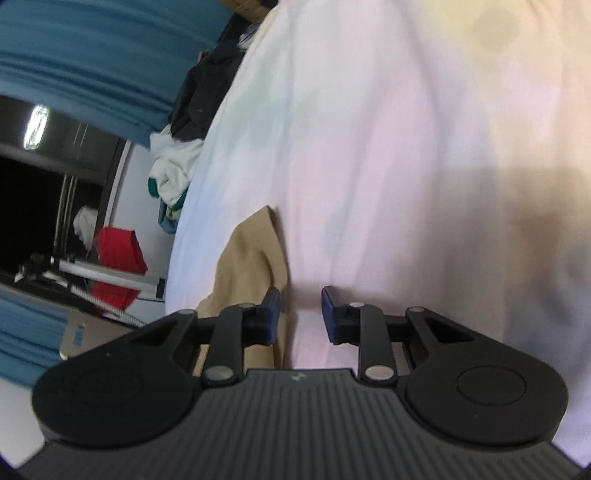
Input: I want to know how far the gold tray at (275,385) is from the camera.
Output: I don't see a gold tray.
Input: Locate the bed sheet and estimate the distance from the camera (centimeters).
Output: (388,148), 12.4 cm
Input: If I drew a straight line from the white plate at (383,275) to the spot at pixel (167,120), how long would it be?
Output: No white plate in view, so I can't say.
